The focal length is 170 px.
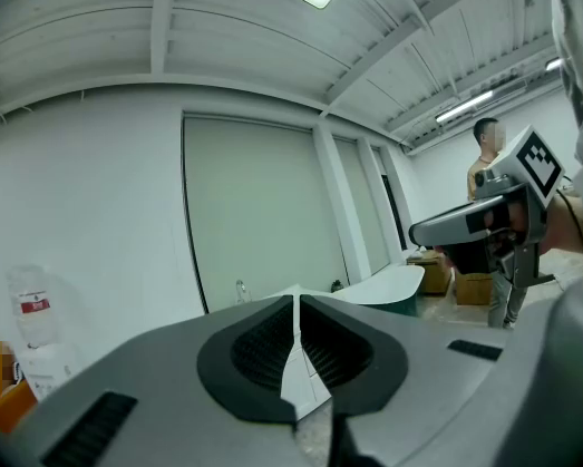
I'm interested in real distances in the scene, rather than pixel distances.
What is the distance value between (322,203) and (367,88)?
1.839 meters

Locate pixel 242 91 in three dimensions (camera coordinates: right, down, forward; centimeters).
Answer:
(-54.1, -150.0, 141.3)

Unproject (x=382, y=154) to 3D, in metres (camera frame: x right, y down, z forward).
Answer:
(2.004, -1.711, 3.160)

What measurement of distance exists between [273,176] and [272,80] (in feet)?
3.733

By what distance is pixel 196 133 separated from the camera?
51.18 inches

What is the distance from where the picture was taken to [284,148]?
1826 mm

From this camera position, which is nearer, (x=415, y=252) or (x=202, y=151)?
(x=202, y=151)

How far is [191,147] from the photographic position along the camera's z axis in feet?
4.146

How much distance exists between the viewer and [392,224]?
8.241 feet

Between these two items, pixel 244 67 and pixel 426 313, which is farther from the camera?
pixel 426 313

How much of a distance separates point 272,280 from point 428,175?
496.2cm

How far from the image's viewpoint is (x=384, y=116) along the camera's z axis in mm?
2539

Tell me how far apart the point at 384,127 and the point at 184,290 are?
160.21 inches

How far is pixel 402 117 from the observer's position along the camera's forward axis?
2514 millimetres

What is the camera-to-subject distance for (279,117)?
5.636 feet

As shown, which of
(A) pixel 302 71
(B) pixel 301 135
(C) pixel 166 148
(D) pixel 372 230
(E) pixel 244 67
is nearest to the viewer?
(C) pixel 166 148

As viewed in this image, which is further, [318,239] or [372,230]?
[372,230]

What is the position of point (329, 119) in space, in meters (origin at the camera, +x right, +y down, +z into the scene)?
(0.552, -1.662, 2.114)

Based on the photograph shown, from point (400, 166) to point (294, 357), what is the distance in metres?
4.118

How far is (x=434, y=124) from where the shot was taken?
292.1 centimetres

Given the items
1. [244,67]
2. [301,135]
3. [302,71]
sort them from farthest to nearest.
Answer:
[301,135]
[302,71]
[244,67]

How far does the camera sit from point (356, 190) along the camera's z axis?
2431 mm

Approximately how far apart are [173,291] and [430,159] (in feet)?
19.043
